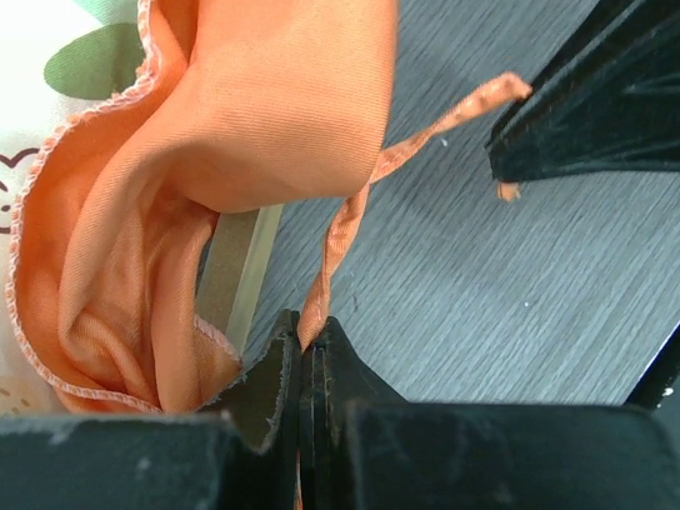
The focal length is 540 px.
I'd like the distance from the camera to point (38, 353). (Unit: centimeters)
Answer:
10 centimeters
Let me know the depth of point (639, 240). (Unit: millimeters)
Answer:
238 millimeters
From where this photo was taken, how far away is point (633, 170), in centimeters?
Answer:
14 centimeters
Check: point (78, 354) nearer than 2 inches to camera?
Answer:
no
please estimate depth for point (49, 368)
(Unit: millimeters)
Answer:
101 millimeters
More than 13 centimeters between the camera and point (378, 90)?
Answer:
no
